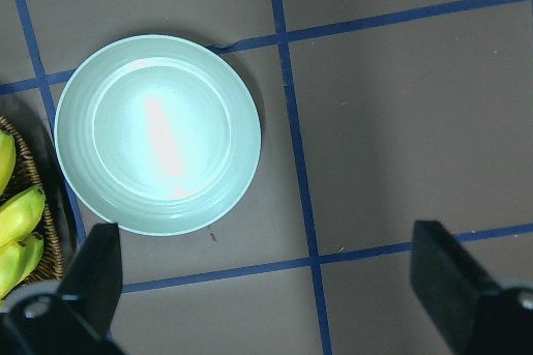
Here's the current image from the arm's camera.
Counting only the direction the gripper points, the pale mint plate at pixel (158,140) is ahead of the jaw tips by 31 centimetres.
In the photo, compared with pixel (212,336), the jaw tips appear higher.
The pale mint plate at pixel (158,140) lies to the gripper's left.
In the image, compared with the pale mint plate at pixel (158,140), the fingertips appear lower.
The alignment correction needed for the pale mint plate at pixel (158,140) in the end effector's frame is 9 centimetres left and 5 centimetres down.
